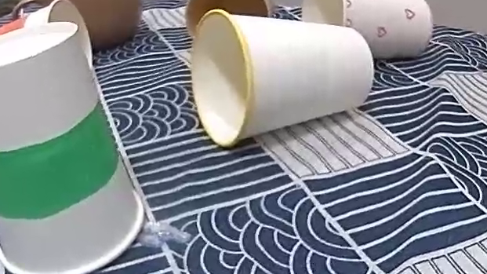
- the yellow-rimmed cup near x=261, y=74 aperture needed (inches): 2.4
- the yellow-rimmed cup near x=261, y=74 length estimate (inches): 4.1
- estimated 3D distance, the heart-print cup near x=397, y=21 to the yellow-rimmed cup near x=261, y=74 (inches): 6.7
